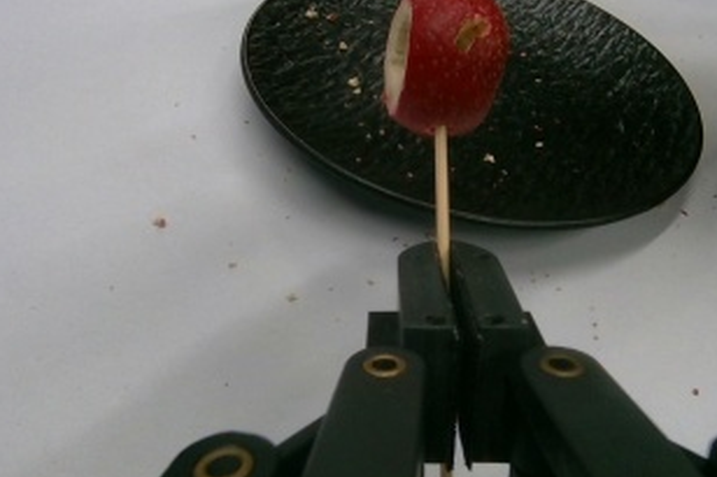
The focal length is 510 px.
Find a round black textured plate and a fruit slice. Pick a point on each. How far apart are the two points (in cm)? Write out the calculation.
Round black textured plate: at (580, 154), depth ~ 21.4 cm
Fruit slice: at (448, 36), depth ~ 9.5 cm
Gap across the image ~ 7.0 cm
Depth gap = 21.4 - 9.5 = 11.9 cm
Distance = sqrt(gap across the image**2 + depth gap**2) = sqrt(7.0**2 + 11.9**2) = 13.8 cm
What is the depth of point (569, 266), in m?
0.190
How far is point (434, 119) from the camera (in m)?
0.106
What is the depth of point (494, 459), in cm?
8.0
